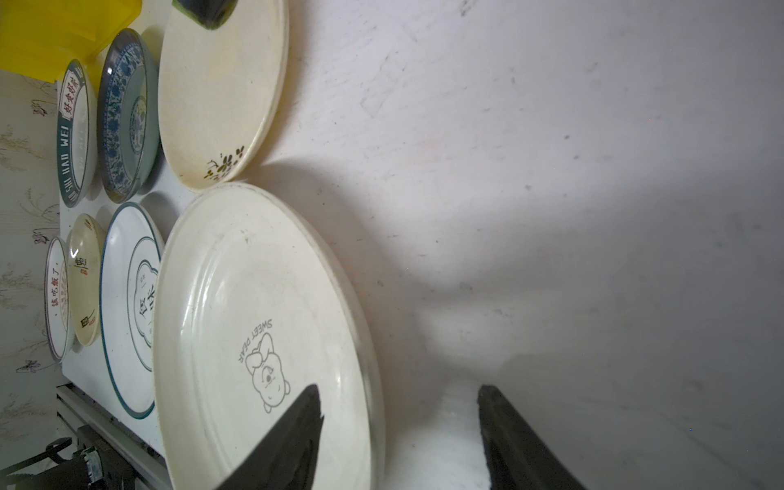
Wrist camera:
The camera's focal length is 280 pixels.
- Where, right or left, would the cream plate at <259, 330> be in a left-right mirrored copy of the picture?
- right
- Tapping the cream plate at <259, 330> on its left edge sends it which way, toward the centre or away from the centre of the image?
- toward the centre
